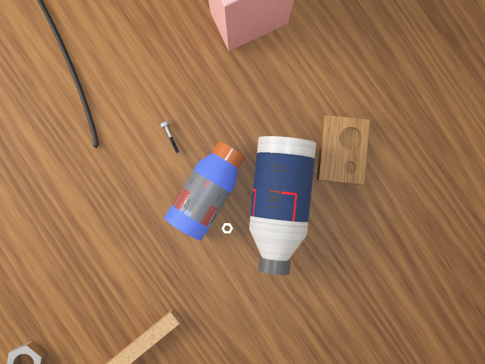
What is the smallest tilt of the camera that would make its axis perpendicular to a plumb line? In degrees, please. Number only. 89
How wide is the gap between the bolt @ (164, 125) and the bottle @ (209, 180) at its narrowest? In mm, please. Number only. 26
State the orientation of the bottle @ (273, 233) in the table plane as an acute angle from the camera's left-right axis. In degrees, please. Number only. 84
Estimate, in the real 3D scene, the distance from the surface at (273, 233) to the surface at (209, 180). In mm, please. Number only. 77
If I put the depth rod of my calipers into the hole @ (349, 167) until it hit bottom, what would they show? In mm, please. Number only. 6
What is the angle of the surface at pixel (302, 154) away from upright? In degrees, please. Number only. 62
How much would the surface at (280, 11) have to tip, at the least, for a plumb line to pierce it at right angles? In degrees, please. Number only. 90
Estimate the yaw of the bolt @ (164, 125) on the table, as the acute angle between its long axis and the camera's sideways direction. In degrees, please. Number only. 66
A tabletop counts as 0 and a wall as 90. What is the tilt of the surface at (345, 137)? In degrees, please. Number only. 0
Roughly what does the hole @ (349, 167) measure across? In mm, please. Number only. 12
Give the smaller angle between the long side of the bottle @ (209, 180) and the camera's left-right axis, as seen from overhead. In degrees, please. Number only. 58
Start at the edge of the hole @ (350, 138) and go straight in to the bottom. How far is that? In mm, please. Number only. 7
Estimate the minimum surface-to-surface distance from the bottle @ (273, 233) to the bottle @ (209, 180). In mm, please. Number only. 11
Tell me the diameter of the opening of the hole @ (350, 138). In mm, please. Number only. 23
